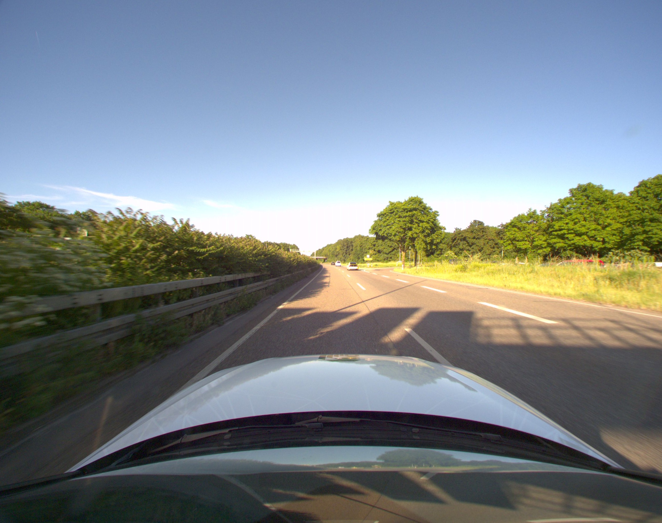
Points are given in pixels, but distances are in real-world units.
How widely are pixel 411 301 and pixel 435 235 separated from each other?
36766 mm

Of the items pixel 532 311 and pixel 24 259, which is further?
pixel 532 311

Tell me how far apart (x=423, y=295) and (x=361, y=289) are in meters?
3.60

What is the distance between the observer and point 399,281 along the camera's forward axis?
19657 mm

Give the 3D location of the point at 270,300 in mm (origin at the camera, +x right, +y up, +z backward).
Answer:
(-2640, -1642, -10050)

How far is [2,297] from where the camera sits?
8.58 ft

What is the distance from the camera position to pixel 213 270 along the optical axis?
7520 mm

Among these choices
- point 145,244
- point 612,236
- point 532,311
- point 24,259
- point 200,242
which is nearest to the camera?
point 24,259

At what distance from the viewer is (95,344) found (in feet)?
10.7

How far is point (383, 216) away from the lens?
43.8 meters

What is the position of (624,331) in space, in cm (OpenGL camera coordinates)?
(618, -151, -530)

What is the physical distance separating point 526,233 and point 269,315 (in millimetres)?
50151

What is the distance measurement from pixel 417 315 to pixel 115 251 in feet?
24.9

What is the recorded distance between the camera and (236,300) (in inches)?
299

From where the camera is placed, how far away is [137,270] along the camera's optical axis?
452cm

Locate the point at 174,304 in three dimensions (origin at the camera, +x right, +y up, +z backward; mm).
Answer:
(-3298, -889, -5056)

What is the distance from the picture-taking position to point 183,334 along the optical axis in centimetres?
441

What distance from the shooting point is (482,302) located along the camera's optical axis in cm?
901

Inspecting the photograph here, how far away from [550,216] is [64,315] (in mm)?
62569

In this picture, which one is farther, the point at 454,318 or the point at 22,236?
the point at 454,318

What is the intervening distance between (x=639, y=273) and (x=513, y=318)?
1076cm

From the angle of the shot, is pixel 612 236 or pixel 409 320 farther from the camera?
pixel 612 236

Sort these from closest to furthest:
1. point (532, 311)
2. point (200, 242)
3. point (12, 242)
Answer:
point (12, 242) → point (200, 242) → point (532, 311)
